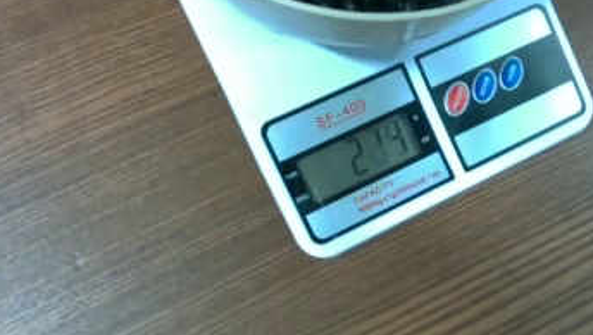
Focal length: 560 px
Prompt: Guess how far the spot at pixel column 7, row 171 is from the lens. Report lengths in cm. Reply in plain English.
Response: 25.7 cm.

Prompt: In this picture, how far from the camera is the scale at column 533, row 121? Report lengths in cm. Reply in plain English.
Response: Close to 24.3 cm.

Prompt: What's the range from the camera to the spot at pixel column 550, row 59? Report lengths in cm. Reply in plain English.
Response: Maybe 24.4 cm.

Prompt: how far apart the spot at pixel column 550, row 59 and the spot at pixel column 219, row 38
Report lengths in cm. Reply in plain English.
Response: Roughly 14.7 cm in a straight line.

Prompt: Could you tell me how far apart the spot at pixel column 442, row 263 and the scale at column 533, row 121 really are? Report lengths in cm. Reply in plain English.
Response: Somewhere around 7.7 cm.

